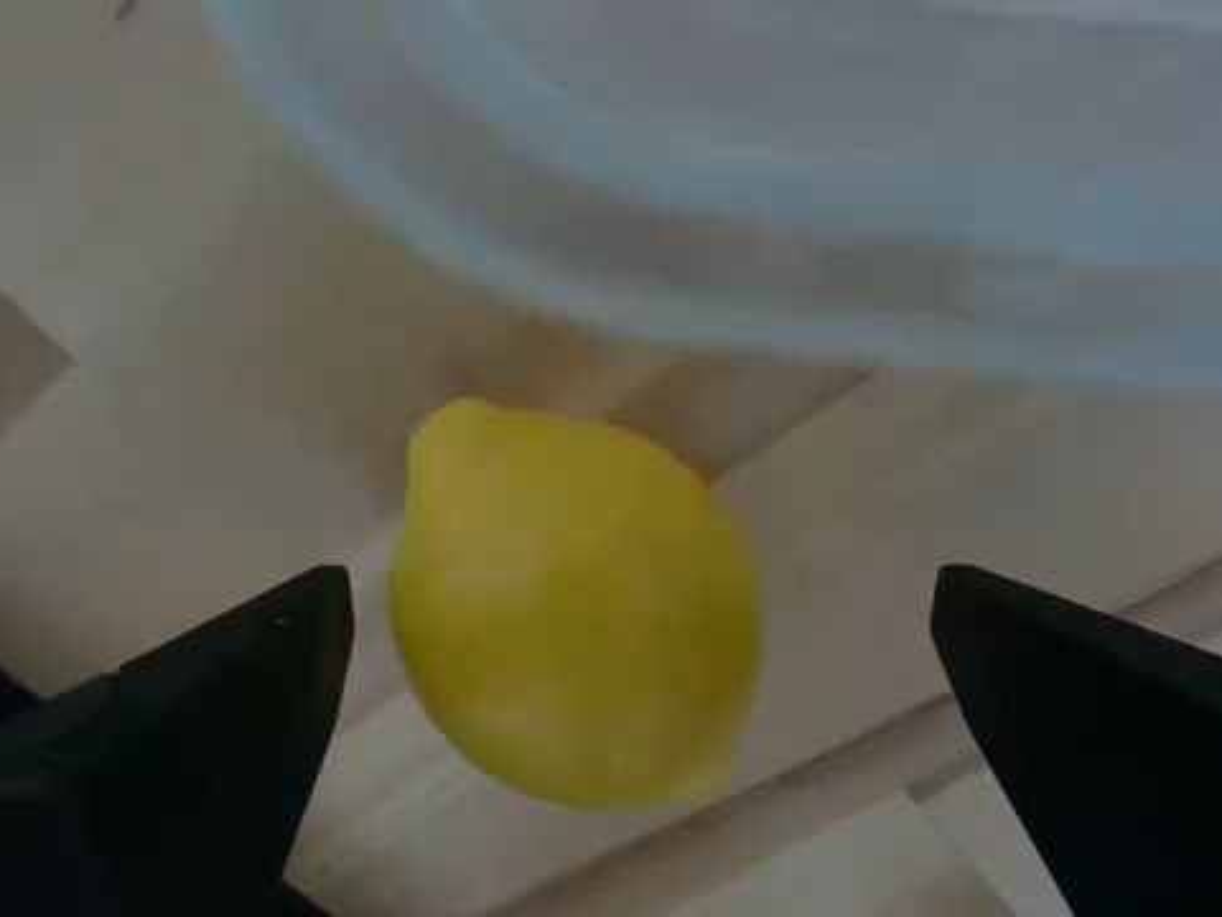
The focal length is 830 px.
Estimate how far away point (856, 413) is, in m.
0.114
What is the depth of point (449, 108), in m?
0.100
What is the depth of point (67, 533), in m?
0.126
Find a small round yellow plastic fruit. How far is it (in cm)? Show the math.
Location: (576, 607)
Opposite edges: (548, 798), (604, 425)
Apparent span = sqrt((604 - 548)**2 + (798 - 425)**2) = 377 px
True span ~ 4.9 cm
Depth = focal length * true span / apparent span = 830 * 4.9 / 377 = 10.8 cm
